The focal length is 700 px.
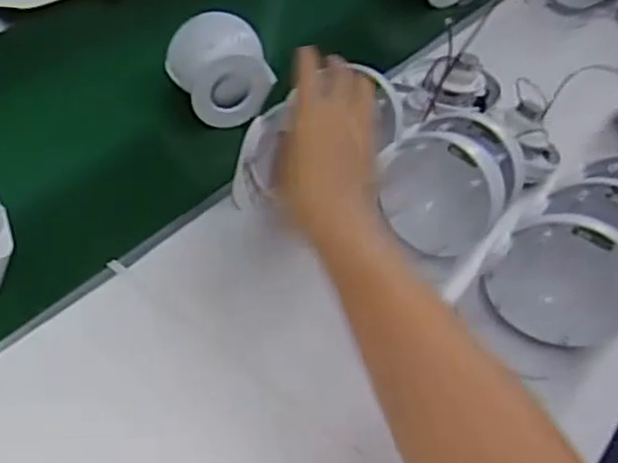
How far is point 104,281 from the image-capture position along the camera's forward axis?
1.976 feet

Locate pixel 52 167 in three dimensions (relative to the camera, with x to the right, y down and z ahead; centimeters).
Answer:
(-31.0, -8.1, 81.5)

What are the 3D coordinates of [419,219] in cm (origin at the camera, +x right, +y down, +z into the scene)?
(9.3, -0.9, 68.8)

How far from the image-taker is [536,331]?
654 millimetres

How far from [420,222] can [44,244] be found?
1.385 ft

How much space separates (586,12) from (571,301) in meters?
0.705

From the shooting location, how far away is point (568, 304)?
2.070ft

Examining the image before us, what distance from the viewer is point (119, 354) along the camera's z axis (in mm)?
599

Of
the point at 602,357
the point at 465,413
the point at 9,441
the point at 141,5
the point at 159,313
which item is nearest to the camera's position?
the point at 465,413

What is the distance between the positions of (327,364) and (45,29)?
2.052ft

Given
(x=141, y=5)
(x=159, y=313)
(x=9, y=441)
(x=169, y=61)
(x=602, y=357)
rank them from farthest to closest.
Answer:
(x=141, y=5) → (x=169, y=61) → (x=602, y=357) → (x=159, y=313) → (x=9, y=441)

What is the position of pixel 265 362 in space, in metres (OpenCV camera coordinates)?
(-0.039, 0.112, 0.605)

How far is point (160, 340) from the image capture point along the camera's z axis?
0.608 m

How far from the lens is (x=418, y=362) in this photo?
1.422 feet

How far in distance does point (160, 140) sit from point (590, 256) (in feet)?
1.594

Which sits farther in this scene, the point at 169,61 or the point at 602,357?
the point at 169,61

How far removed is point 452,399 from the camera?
0.416 meters

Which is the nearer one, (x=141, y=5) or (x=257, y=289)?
(x=257, y=289)

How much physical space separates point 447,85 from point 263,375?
0.444 metres

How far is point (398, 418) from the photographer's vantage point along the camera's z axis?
0.439 meters

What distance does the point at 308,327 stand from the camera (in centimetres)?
60.3

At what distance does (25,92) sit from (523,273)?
1.914 feet

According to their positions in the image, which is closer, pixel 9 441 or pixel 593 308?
pixel 9 441
